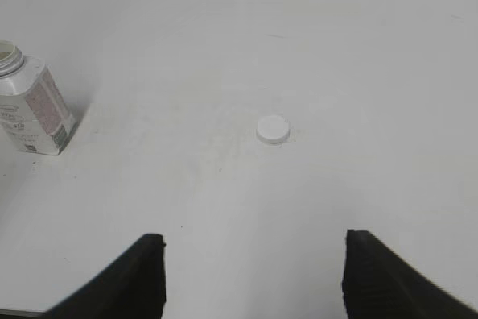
Question: If the gripper were to line up with the bottle @ (36, 118), would it shift left or right? Answer in a sentence.
Answer: To reach the bottle @ (36, 118), the hand has to go left.

Question: How deep is the bottle @ (36, 118) relative to the fingertips, in the gripper's pointing direction? Answer in a sentence.
Answer: Along the gripper's pointing direction, the bottle @ (36, 118) lies ahead of the fingertips by 30.7 cm.

